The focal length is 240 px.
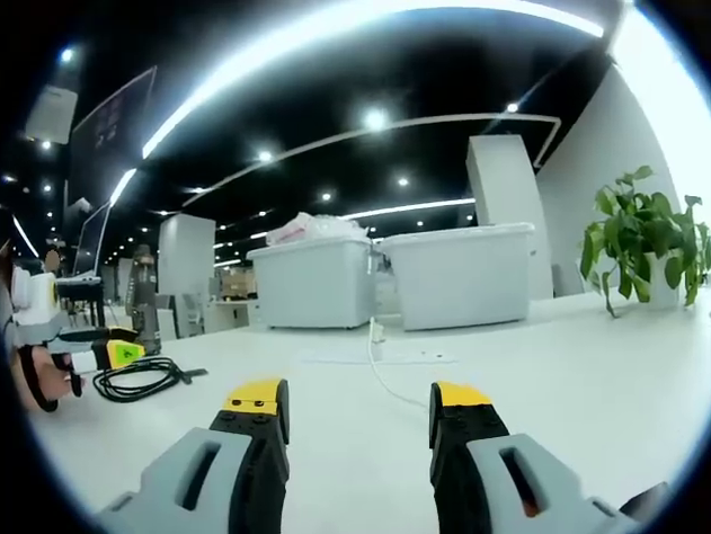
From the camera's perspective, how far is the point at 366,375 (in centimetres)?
31.7

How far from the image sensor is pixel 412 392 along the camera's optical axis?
243mm

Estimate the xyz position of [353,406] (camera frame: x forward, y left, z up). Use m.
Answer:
(0.225, 0.004, -0.149)

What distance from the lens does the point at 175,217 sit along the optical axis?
406.2cm

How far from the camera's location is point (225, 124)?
7.640ft

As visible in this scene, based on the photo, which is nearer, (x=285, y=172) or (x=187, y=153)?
(x=187, y=153)

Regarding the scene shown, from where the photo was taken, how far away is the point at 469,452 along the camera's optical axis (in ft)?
0.157

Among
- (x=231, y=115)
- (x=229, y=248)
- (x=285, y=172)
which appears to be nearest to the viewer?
(x=231, y=115)

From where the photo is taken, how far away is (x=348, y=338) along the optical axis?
57.7cm

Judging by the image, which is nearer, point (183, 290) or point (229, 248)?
point (183, 290)

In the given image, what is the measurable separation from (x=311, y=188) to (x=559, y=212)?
176.05 inches

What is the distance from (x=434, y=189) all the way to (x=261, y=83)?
3.781m

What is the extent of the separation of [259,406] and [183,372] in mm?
328

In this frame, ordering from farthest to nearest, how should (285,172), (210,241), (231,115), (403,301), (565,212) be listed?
(210,241), (285,172), (565,212), (231,115), (403,301)

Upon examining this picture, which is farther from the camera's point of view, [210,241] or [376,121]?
[210,241]

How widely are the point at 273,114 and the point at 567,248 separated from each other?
4492mm

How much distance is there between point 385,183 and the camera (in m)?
4.344

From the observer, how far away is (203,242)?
4.583m

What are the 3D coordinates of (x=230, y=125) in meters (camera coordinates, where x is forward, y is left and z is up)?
(2.380, 1.643, 1.828)

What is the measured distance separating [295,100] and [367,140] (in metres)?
1.277

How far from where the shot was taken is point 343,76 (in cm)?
191.0

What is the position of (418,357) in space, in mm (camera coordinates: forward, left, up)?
(369, -104, -152)

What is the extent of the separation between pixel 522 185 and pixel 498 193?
14.17 inches
